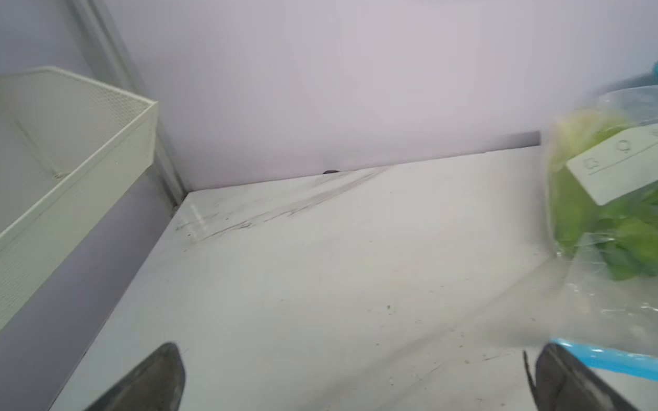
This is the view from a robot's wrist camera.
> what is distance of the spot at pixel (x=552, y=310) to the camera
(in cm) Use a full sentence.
From the lens, the spot at pixel (x=552, y=310) is about 29.0 centimeters away.
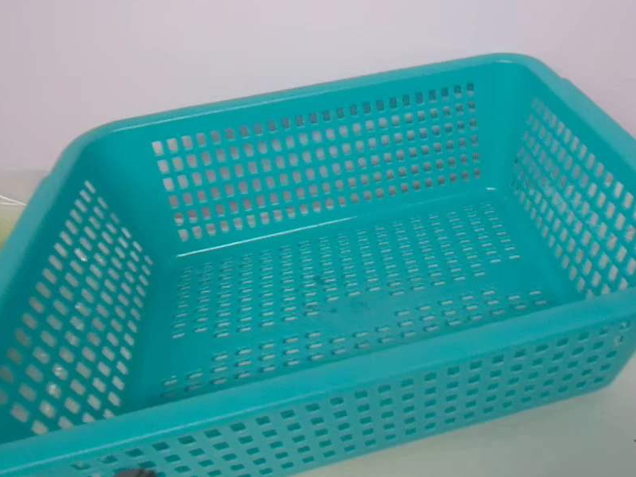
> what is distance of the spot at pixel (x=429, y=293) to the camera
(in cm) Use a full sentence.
From the lens, the spot at pixel (x=429, y=293) is about 37.6 centimeters away.
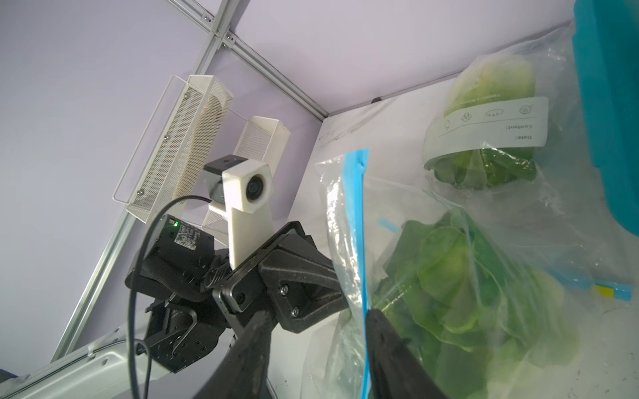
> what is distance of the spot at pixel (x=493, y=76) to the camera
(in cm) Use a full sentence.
From the lens, the spot at pixel (x=493, y=76) is about 28.4 centimeters away.
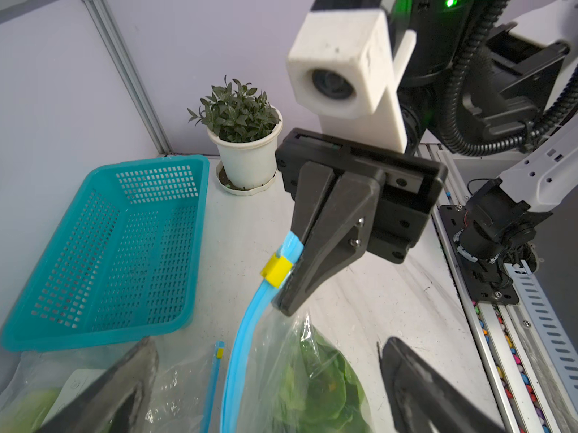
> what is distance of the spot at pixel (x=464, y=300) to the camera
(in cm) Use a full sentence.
From the lens, the spot at pixel (x=464, y=300) is about 44.6 centimeters away.
